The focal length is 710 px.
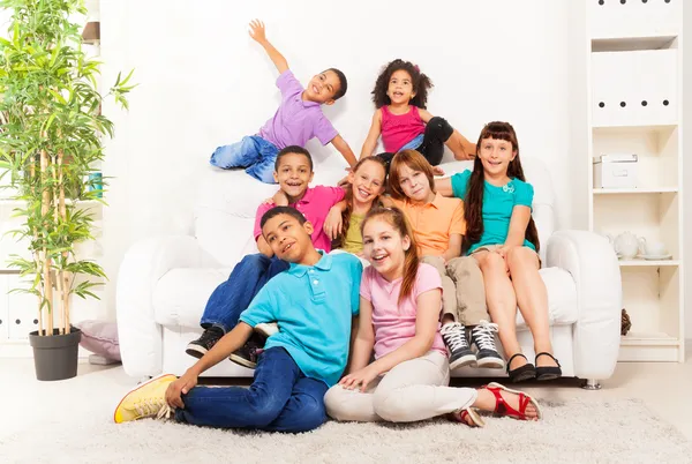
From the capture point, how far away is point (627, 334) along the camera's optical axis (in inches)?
121

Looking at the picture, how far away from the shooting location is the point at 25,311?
331cm

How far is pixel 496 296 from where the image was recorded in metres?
2.32

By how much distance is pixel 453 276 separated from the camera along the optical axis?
238cm

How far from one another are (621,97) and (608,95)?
0.05 metres

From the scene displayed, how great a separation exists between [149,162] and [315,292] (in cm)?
175

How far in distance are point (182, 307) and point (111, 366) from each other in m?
0.84

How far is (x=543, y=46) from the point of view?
11.1 ft

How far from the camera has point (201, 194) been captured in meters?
3.17

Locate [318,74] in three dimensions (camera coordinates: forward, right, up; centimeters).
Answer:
(326, -12, 73)

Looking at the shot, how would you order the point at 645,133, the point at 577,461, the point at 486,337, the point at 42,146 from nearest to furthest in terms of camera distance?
the point at 577,461
the point at 486,337
the point at 42,146
the point at 645,133

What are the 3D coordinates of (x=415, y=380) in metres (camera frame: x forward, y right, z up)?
(1.97, 0.19, -0.41)

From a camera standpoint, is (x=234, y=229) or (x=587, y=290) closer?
(x=587, y=290)

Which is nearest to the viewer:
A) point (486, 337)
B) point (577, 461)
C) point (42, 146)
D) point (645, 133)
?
point (577, 461)

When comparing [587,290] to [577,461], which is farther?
[587,290]

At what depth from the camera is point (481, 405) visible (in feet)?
6.57

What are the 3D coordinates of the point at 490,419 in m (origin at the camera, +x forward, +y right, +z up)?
(2.00, 0.41, -0.53)

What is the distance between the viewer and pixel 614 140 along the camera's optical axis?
3287 millimetres

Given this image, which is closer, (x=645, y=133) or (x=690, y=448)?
(x=690, y=448)

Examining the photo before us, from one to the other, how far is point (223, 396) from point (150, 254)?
2.67 feet

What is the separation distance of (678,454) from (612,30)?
1975mm

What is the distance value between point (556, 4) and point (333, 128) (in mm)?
1219

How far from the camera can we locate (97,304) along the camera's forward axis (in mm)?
3383
